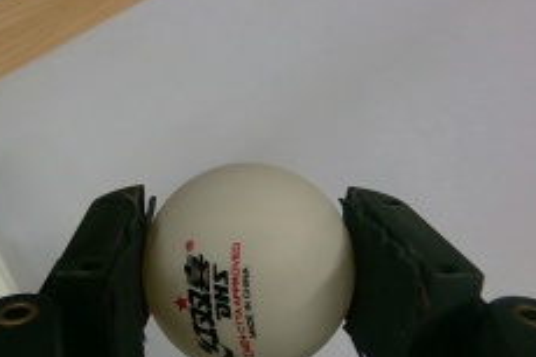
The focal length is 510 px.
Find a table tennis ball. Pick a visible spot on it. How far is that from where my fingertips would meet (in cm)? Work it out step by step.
Where the fingertips would meet: pixel (241, 246), depth: about 11.4 cm
Table tennis ball: pixel (248, 253), depth: about 8.4 cm
Forward = object depth - fingertip depth = 8.4 - 11.4 = -3.0 cm
Right of the fingertips: about -0.1 cm
Down from the fingertips: about -0.1 cm
Distance = sqrt(forward^2 + right^2 + down^2) = sqrt((-3.0)^2 + (-0.1)^2 + (-0.1)^2) = 3.0 cm
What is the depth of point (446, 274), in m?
0.074
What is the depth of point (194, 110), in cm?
33.4
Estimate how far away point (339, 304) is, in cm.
8.9
